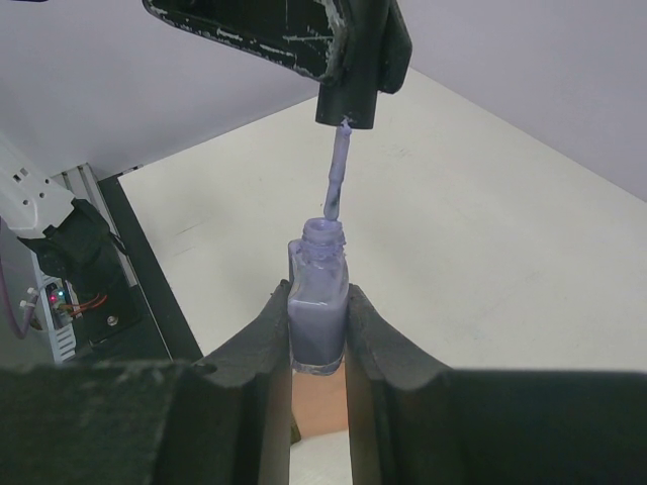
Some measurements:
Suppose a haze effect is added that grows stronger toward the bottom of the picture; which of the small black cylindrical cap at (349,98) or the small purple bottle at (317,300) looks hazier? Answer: the small purple bottle
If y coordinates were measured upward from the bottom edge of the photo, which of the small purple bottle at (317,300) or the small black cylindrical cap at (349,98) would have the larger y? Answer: the small black cylindrical cap
